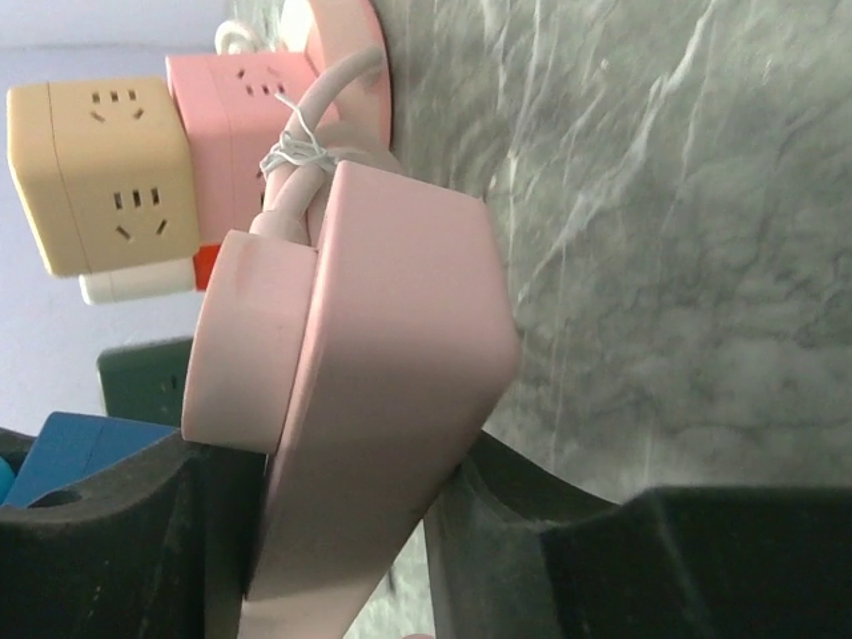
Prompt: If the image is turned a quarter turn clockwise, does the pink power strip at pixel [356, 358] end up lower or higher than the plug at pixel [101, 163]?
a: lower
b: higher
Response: a

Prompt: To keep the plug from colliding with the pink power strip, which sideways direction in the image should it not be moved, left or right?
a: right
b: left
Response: a

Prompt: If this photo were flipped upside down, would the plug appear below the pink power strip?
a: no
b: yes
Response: b

